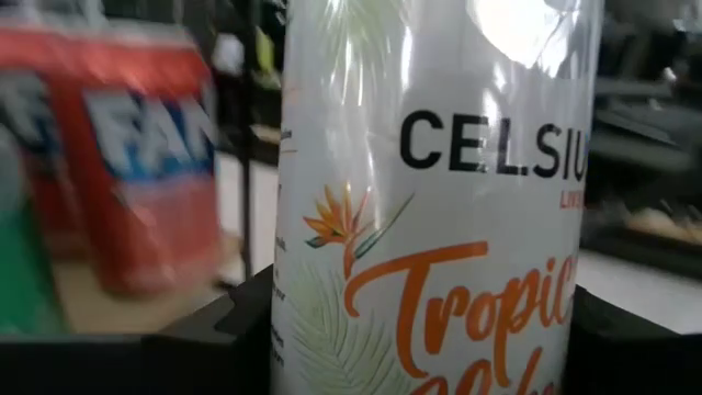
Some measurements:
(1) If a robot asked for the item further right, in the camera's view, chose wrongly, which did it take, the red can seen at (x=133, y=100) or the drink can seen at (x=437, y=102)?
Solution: the red can
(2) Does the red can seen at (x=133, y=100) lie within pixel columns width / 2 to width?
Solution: no
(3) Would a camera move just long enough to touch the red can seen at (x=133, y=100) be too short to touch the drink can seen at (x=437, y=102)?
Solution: no
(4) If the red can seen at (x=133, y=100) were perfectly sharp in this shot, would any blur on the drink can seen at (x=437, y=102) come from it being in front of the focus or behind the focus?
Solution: in front of the focus
